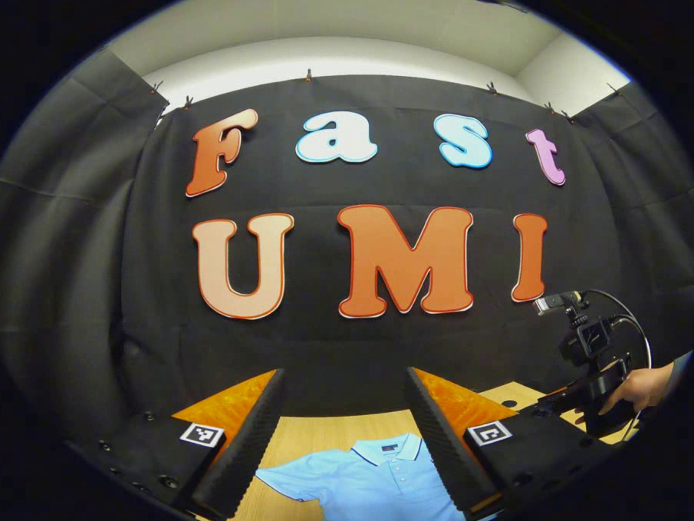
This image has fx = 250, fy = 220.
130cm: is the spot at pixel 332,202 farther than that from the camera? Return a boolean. false
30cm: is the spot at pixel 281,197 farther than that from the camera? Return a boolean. true
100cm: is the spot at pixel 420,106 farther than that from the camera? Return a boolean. false
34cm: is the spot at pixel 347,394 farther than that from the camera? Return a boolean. true
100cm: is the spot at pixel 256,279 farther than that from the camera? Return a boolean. false
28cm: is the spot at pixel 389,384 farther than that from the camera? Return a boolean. true
